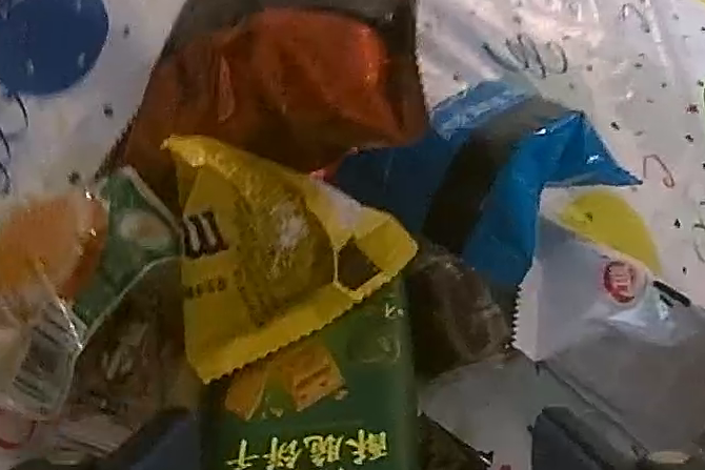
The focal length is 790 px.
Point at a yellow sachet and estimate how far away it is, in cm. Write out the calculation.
Location: (282, 252)
Endpoints: (182, 260), (410, 236)
Size in pixels = √((410 - 182)² + (260 - 236)²) = 229 px
Physical size ≈ 5.5 cm
Distance = focal length × physical size / size in pixels = 790 × 5.5 / 229 = 19.0 cm
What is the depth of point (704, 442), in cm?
21.9
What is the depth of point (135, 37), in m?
0.230
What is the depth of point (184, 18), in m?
0.199
